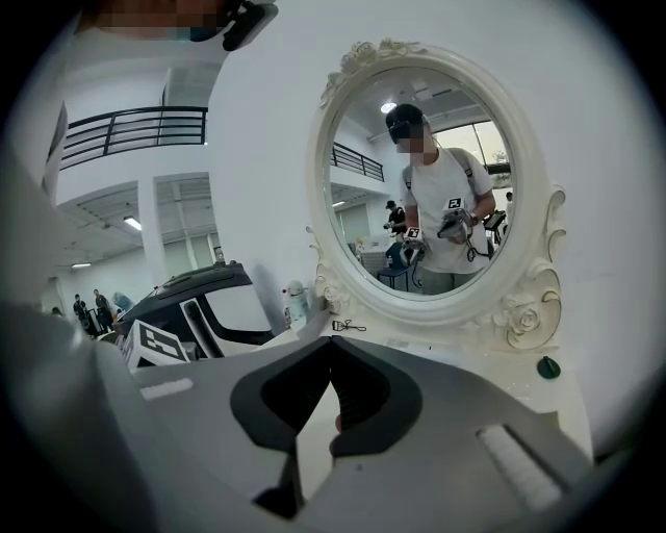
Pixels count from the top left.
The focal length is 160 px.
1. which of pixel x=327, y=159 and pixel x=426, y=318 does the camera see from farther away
pixel x=327, y=159
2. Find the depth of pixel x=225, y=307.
61.8 cm
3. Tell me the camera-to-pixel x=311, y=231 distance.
50.5 cm
